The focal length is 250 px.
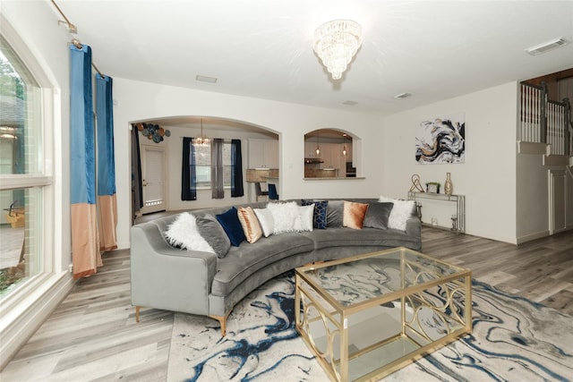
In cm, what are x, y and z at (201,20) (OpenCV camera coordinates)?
(-81, -164, 244)

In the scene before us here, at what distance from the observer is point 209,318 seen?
2.10 meters

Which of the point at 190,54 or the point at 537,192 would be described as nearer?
the point at 190,54

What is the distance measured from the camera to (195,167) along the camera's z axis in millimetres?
8289

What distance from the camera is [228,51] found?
10.00 ft

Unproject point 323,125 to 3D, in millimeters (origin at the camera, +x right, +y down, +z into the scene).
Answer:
(815, -1433, 5578)

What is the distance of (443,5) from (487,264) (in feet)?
9.87

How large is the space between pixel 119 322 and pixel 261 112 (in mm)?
3955

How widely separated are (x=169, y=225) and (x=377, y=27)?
108 inches

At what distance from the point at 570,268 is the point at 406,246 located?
1919mm

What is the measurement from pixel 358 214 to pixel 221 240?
1.99 m

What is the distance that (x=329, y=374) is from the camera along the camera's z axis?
1481 mm

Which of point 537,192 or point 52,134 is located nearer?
point 52,134

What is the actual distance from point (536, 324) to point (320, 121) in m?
4.55

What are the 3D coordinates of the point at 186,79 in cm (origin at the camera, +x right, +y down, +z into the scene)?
(-152, -171, 388)

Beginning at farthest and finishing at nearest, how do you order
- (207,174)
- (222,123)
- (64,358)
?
(207,174) → (222,123) → (64,358)

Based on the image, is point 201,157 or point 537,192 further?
point 201,157

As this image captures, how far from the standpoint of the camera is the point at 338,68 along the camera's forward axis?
7.79 ft

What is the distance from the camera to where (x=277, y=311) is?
2158mm

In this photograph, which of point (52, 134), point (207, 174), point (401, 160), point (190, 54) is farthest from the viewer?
point (207, 174)

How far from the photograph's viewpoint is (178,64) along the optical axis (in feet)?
11.2

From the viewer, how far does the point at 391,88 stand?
429 centimetres

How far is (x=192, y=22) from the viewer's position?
248 cm
